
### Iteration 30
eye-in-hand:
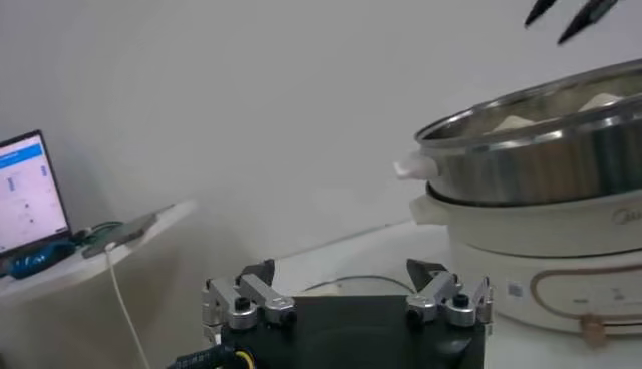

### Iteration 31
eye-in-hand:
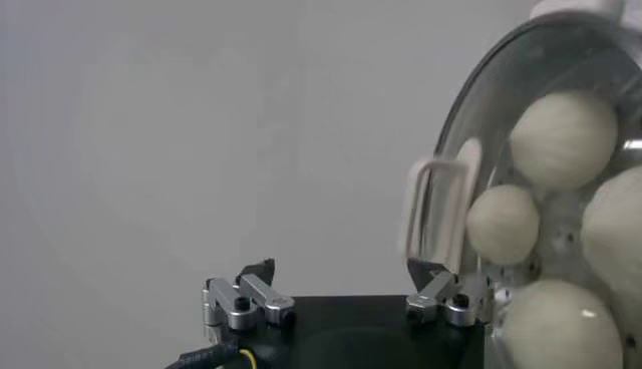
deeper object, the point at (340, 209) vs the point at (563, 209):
The point at (340, 209).
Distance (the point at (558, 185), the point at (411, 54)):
37.2 centimeters.
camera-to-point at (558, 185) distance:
25.0 centimeters.
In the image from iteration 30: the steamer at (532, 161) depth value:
28.1 centimeters.
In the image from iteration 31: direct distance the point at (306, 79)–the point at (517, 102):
33.1 centimeters.
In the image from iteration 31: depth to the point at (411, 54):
54.8 centimeters.
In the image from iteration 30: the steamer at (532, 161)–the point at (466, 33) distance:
48.9 centimeters.
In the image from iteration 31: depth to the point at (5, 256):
57.6 centimeters.
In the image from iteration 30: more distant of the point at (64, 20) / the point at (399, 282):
The point at (64, 20).
